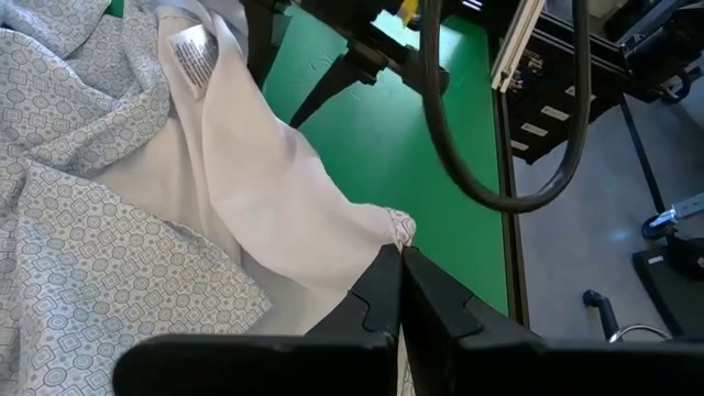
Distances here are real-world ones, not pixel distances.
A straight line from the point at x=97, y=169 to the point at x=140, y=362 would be 23.2 cm long.
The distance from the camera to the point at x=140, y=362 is 3.6 cm.
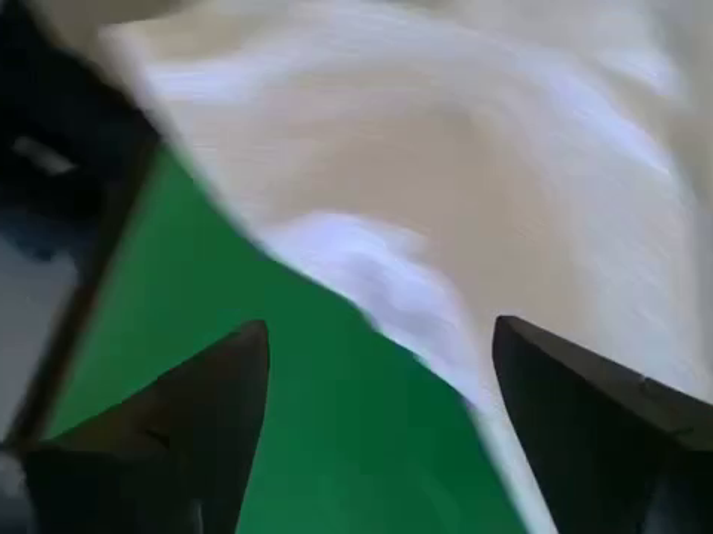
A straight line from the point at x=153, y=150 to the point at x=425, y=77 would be 14.3 cm long.
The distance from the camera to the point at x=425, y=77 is 24.0 cm.
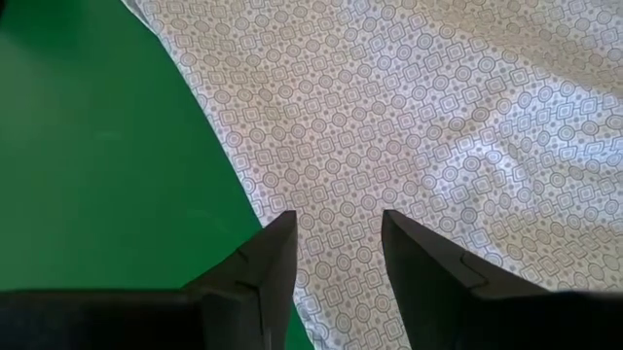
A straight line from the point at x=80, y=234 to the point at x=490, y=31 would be 23.6 cm long.
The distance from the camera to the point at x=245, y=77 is 16.4 cm.
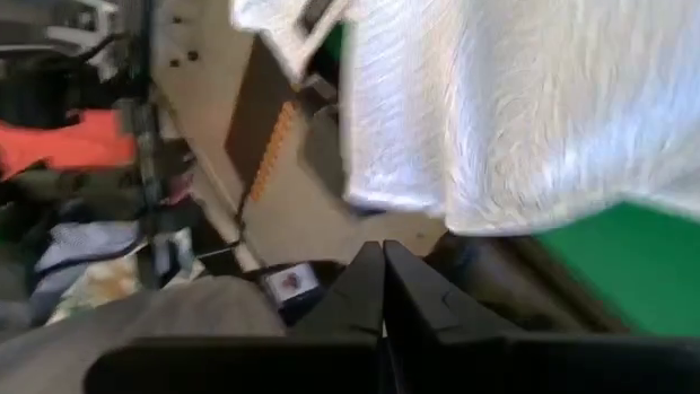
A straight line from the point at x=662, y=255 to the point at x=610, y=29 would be 7.5 cm long.
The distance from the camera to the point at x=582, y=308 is 13.9 cm.
